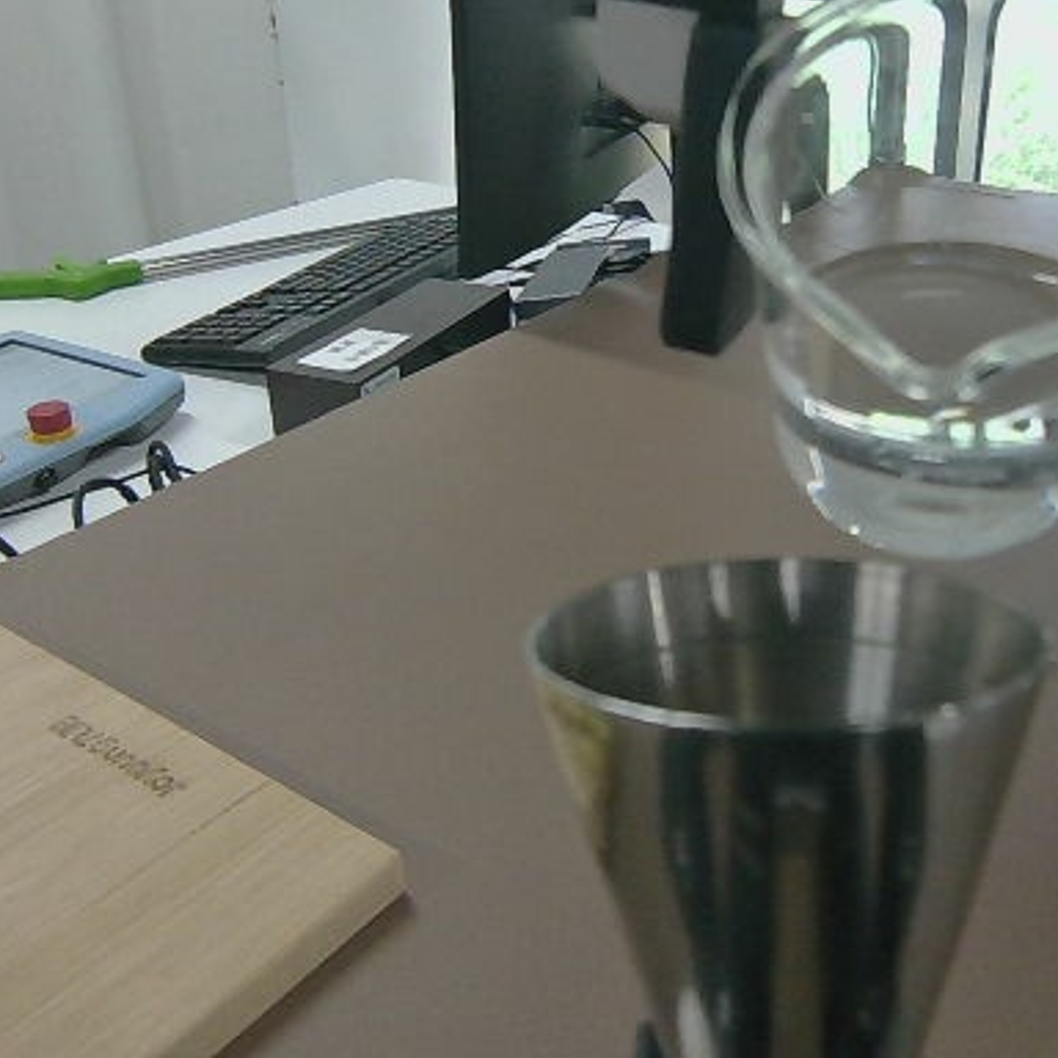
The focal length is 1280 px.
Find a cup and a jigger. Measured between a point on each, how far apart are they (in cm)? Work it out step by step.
Cup: pixel (976, 163), depth: about 13.6 cm
Jigger: pixel (786, 734), depth: about 10.5 cm
Difference across the image: about 5.7 cm
Depth difference = 13.6 - 10.5 = 3.1 cm
Straight-line distance = sqrt(difference across the image^2 + depth difference^2) = sqrt(5.7^2 + 3.1^2) = 6.5 cm
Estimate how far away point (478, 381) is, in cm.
81.8
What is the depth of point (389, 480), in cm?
68.9
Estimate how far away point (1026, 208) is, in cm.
13.4
